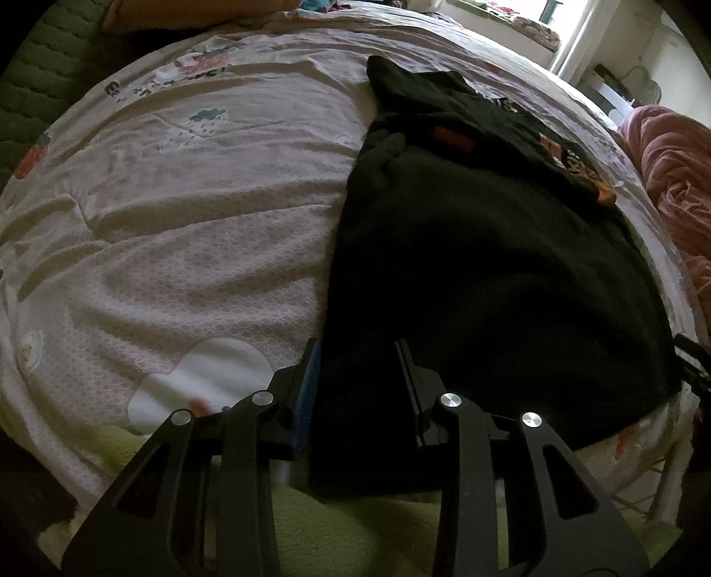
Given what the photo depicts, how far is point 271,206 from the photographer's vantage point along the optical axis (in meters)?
0.15

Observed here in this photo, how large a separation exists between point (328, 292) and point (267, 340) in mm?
37

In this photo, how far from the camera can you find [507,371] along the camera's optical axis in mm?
119

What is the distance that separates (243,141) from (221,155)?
0.02 m

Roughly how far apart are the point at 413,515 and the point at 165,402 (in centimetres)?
11.4

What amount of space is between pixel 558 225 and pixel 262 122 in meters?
0.28

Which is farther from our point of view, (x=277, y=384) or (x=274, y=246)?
(x=274, y=246)

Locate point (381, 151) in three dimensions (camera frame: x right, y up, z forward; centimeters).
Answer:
(1.8, 9.0, 17.2)

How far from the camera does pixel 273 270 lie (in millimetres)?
130

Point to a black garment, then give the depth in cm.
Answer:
(489, 275), 14.2 cm

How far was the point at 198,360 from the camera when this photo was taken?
100mm

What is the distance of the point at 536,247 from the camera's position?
0.16 meters

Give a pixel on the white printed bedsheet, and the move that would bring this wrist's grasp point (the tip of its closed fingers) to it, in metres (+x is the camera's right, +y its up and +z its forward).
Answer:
(178, 222), offset (-0.101, 0.070, 0.000)

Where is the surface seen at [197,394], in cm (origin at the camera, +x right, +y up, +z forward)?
(-6.4, -4.5, 9.2)

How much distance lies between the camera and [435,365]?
0.11 m

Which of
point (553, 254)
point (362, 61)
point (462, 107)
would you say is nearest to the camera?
point (553, 254)

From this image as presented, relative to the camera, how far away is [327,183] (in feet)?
0.55

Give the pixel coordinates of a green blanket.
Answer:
(356,524)

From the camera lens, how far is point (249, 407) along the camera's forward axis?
0.227 feet

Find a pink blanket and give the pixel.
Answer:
(667,178)

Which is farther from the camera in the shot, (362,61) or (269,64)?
(362,61)
